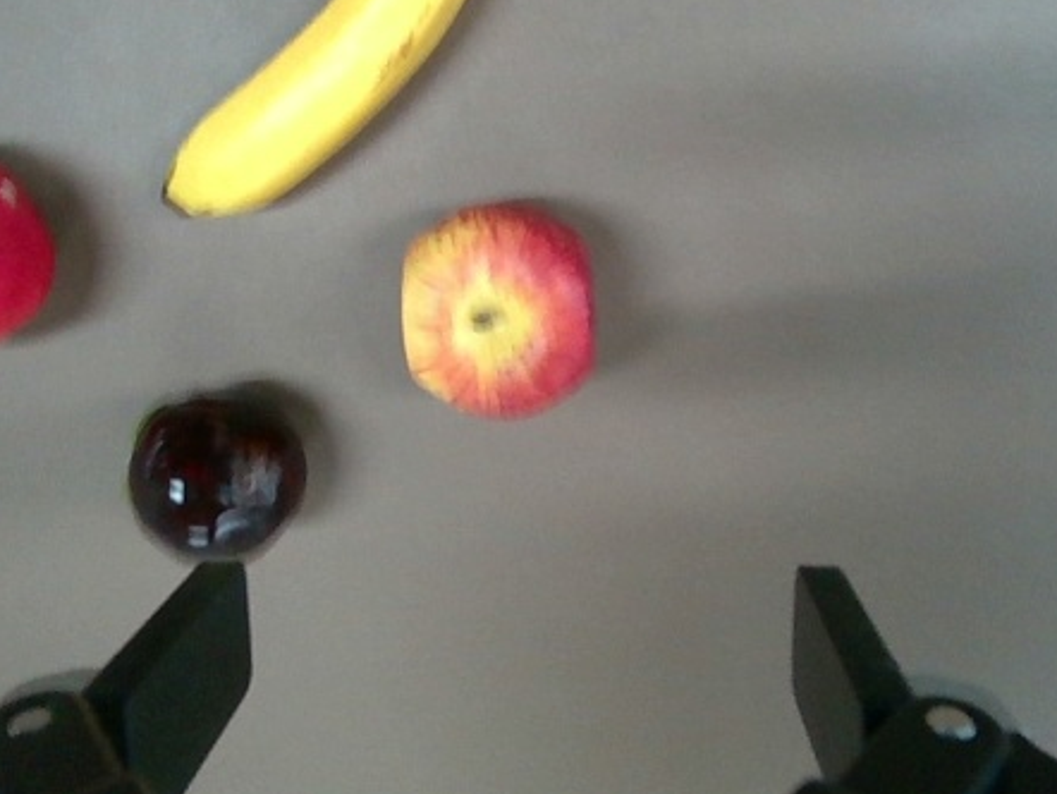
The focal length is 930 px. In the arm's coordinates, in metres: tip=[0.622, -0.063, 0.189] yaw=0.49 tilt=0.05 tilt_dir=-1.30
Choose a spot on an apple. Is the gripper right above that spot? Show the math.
Apple: pixel (500, 273)
Going straight down, the gripper lands at: (552, 401)
Gap right in the image ≈ -0.015 m
Gap up in the image ≈ 0.042 m
Image right, in the arm's axes = (cos(yaw), sin(yaw)) = (cos(0.49), sin(0.49)) = (0.882, 0.471)
Image up, in the arm's axes = (-sin(yaw), cos(yaw)) = (-0.471, 0.882)
Move = gap right * image right + gap up * image up = -0.015 * (0.882, 0.471) + 0.042 * (-0.471, 0.882) = (-0.033, 0.030) m
Goal = tip + move = (0.622, -0.063) + (-0.033, 0.030) = (0.589, -0.033) m
Distance to move = sqrt((-0.033)^2 + 0.030^2) = 0.045 m
Lined up (within 0.02 m)? 0.045 >= 0.02, so no
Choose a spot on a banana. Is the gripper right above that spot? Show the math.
Banana: pixel (309, 101)
Going straight down, the gripper lands at: (552, 401)
Gap right in the image ≈ -0.078 m
Gap up in the image ≈ 0.097 m
Image right, in the arm's axes = (cos(yaw), sin(yaw)) = (cos(0.49), sin(0.49)) = (0.882, 0.471)
Image up, in the arm's axes = (-sin(yaw), cos(yaw)) = (-0.471, 0.882)
Move = gap right * image right + gap up * image up = -0.078 * (0.882, 0.471) + 0.097 * (-0.471, 0.882) = (-0.114, 0.049) m
Goal = tip + move = (0.622, -0.063) + (-0.114, 0.049) = (0.508, -0.014) m
Distance to move = sqrt((-0.114)^2 + 0.049^2) = 0.124 m
Lined up (within 0.02 m)? 0.124 >= 0.02, so no
